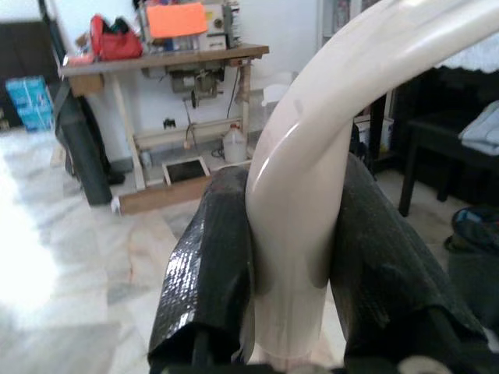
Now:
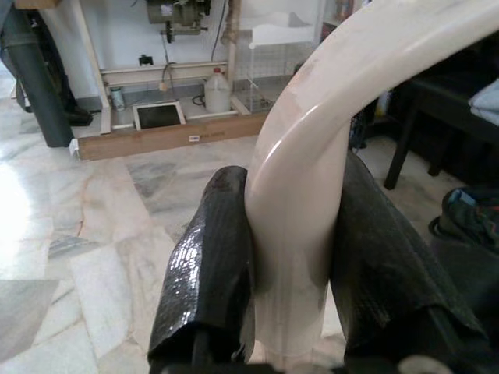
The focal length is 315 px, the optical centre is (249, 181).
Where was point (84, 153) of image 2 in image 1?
[124, 208]
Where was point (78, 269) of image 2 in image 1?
[135, 312]
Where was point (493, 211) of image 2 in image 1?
[497, 225]
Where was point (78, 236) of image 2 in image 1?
[130, 283]
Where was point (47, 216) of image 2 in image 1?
[100, 267]
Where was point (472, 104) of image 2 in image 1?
[462, 137]
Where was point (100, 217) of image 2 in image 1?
[147, 264]
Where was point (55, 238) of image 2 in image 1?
[110, 285]
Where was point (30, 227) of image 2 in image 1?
[86, 278]
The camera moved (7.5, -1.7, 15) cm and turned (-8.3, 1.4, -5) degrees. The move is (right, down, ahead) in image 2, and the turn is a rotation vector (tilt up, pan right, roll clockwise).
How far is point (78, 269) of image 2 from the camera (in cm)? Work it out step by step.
Same point in image 1: (135, 312)
Lens distortion: small
Corrected for the turn = (135, 312) rotated by (8.3, -1.4, 5) degrees = (123, 252)
Disparity in x = 123 - 78 = 45 px
Pixels from centre = 123 - 249 = -126 px
Depth = (focal length * move right - pixels from centre * move ahead) / disparity = (315 * 7.5 - (-126) * 15) / 45 = (2362.5 - (-1890)) / 45 = 4252.5 / 45 = 94.5 cm
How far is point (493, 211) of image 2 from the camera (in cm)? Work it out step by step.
Same point in image 1: (497, 225)
Lens distortion: small
Corrected for the turn = (497, 225) rotated by (8.3, -1.4, 5) degrees = (479, 199)
Disparity in x = 479 - 493 = -14 px
Pixels from centre = 479 - 249 = 230 px
Depth = (focal length * move right - pixels from centre * move ahead) / disparity = (315 * 7.5 - 230 * 15) / (-14) = (2362.5 - 3450) / (-14) = -1087.5 / (-14) = 77.7 cm
